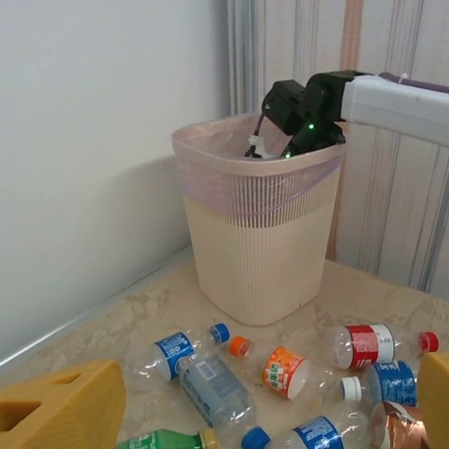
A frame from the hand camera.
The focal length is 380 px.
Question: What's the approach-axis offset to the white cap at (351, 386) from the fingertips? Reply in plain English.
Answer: For the fingertips to be even with the white cap at (351, 386), the arm must advance 288 mm.

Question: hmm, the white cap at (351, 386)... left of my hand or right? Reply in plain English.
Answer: The white cap at (351, 386) lies to the gripper's right.

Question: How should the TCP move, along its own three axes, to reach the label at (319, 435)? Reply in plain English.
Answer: In the gripper's frame, the offset from the fingertips to the label at (319, 435) is 59 mm right, 316 mm down and 212 mm forward.

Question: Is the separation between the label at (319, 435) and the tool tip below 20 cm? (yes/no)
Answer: No

